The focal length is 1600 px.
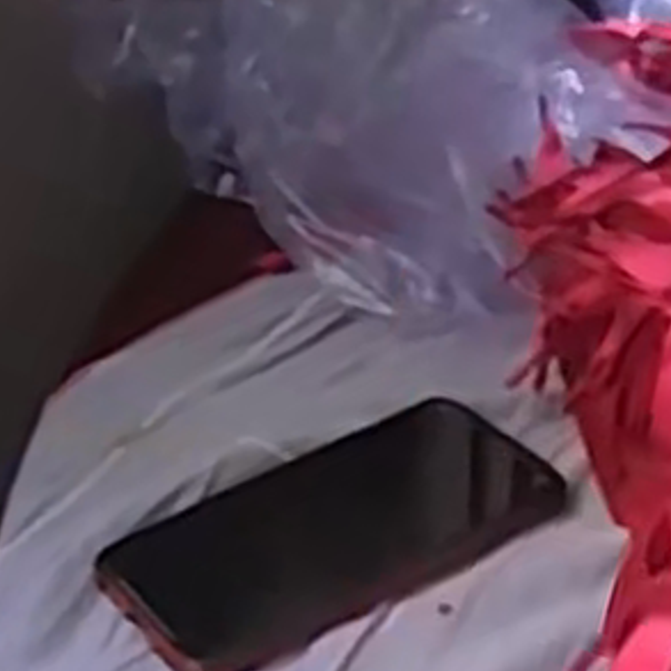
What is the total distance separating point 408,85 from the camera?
2.545 ft

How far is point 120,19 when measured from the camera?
2.626 ft

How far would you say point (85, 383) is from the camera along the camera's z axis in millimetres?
684

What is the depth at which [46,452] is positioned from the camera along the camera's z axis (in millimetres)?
640

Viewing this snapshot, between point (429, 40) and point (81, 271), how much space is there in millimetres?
254

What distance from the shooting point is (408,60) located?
78.2 cm

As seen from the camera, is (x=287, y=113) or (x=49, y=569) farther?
(x=287, y=113)

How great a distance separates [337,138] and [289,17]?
2.61 inches

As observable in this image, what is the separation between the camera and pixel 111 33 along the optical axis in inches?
31.55

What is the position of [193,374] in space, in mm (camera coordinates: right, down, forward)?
(-61, 17, 691)

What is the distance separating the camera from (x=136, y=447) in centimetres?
64.4

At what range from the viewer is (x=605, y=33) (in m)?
0.880

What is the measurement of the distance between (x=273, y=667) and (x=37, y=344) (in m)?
0.389

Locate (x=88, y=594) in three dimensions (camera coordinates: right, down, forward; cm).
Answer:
(-8.8, 9.2, 56.5)

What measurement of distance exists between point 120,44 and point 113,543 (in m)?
0.316

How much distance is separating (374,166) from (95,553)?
252 mm

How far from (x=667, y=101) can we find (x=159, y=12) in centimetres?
27.0

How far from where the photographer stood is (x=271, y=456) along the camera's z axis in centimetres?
62.4

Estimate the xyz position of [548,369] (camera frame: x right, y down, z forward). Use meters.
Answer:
(0.084, 0.014, 0.653)

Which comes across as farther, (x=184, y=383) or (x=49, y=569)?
(x=184, y=383)
